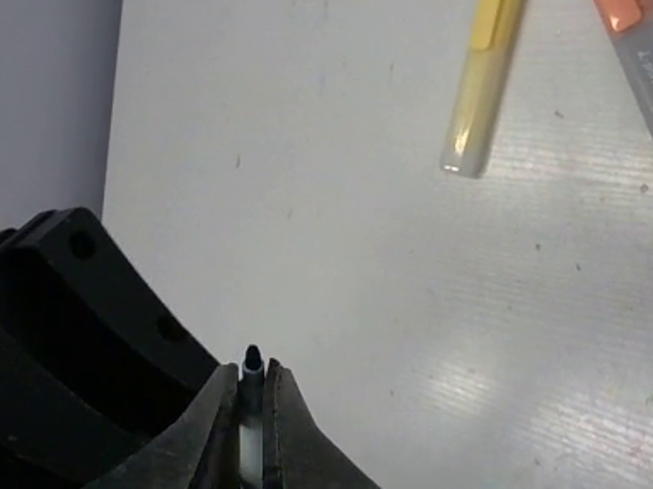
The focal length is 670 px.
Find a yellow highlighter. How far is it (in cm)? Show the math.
Location: (496, 21)
Opposite edges: (464, 69), (505, 79)
Size in the image = sqrt((505 - 464)**2 + (79 - 69)**2) = 42 px
True size ~ 2.5 cm
Distance = focal length * true size / size in the image = 670 * 2.5 / 42 = 39.9 cm
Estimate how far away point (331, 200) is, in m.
0.503
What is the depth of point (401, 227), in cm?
45.8
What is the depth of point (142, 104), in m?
0.682
